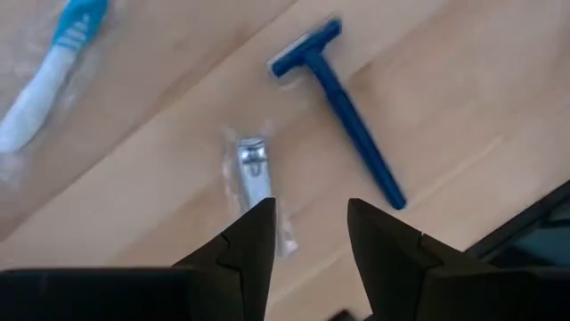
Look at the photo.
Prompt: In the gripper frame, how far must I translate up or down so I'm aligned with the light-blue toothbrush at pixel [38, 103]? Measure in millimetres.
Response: Up by 36 millimeters

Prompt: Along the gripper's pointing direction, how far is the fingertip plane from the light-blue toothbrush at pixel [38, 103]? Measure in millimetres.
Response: 40 millimeters

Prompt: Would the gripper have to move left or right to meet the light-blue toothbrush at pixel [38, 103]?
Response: Left

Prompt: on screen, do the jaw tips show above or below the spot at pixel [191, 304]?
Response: Above

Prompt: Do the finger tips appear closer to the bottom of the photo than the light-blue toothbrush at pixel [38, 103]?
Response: Yes

